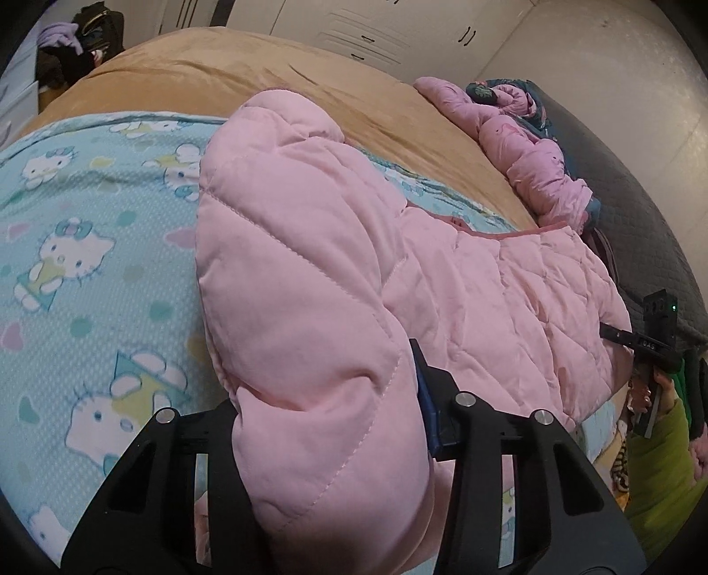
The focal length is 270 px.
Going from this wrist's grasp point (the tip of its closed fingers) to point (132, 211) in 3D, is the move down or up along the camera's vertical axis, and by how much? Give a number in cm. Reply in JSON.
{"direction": "up", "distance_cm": 10.7}

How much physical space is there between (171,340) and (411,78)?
2824 millimetres

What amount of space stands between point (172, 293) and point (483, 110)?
1484 millimetres

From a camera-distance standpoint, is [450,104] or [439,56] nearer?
[450,104]

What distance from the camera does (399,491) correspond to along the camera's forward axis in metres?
0.062

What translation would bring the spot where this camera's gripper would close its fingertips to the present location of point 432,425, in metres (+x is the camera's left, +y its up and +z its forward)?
(-0.025, -0.010, -0.057)

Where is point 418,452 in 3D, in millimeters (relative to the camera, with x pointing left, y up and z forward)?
(-20, -52, 70)

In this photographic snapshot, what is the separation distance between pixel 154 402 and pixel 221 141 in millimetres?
175

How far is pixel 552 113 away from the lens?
1.233 meters

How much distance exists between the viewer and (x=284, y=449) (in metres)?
0.060

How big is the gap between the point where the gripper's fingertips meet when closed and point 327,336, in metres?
0.057

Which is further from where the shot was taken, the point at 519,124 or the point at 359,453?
the point at 519,124

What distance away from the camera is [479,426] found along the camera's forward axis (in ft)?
0.217

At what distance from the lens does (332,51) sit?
5.612ft

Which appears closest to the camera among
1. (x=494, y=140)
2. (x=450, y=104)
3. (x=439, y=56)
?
(x=494, y=140)

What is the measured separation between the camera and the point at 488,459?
0.052m

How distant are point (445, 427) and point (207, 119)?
1.514 ft

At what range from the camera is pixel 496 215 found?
23.67 inches

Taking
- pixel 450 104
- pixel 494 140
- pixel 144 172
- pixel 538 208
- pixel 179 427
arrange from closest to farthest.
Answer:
pixel 179 427 → pixel 144 172 → pixel 538 208 → pixel 494 140 → pixel 450 104

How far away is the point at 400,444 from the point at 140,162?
0.368 m

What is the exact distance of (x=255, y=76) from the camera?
49.5 centimetres

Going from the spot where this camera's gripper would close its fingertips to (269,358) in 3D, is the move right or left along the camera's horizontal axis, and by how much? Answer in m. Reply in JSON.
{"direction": "left", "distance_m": 0.024}

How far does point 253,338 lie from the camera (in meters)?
0.076

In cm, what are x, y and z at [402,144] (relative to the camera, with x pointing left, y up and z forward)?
(-11.4, 32.4, 57.7)

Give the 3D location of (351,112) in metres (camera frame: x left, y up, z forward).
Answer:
(0.004, 0.410, 0.568)

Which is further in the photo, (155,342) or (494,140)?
(494,140)

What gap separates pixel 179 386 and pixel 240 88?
561 mm
